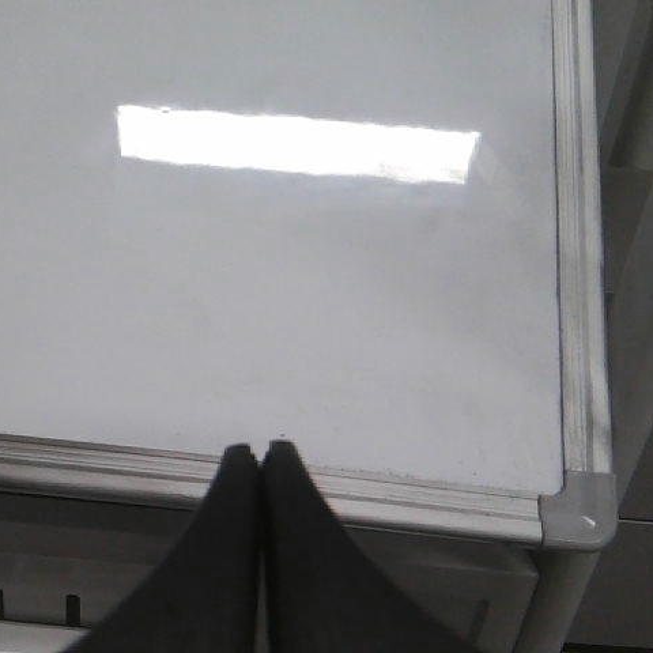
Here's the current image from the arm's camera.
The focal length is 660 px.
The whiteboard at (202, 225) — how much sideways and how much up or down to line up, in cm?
Left by 2.4 centimeters / up by 0.3 centimeters
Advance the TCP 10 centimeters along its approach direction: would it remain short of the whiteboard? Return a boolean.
True
